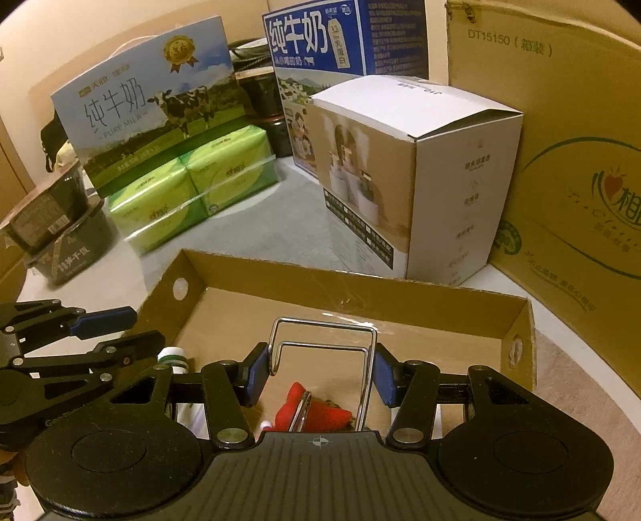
[request] What's the range from the camera to the surface at (445,95)? Use inches. Reply in plain English.
[reply] I'd say 6.8 in.
[request] Quick one: depth of the surface at (288,157)? Use inches. Reply in plain English.
[reply] The depth is 20.4 in.
[request] how much further is the surface at (246,157) than the surface at (464,291) from the cam
Use inches. Reply in plain English.
[reply] About 7.8 in further away.
[request] depth of the surface at (191,71)
Use inches. Reply in plain English.
[reply] Close to 12.7 in.
[request] please estimate depth for the surface at (275,193)
Use inches. Reply in plain English.
[reply] Somewhere near 17.5 in.
[request] Depth reading at the surface at (131,435)? Use inches. Reply in plain English.
[reply] Looks like 1.9 in.
